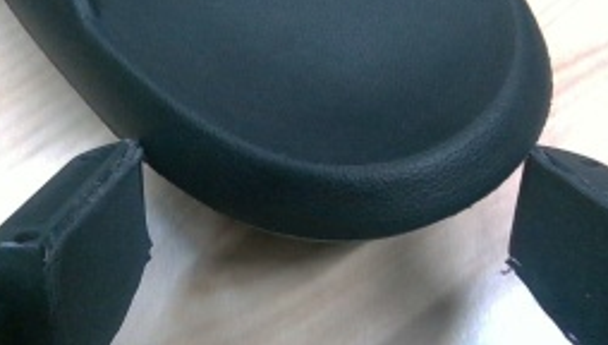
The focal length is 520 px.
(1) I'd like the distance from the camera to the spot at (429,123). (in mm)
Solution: Approx. 82 millimetres.
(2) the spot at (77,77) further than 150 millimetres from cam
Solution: No.
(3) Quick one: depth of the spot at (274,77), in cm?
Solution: Approx. 8.4 centimetres.
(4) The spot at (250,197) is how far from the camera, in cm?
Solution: Approx. 7.8 centimetres.
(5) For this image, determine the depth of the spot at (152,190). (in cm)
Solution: Approx. 12.3 centimetres.
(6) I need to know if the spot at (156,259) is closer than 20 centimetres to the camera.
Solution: Yes.
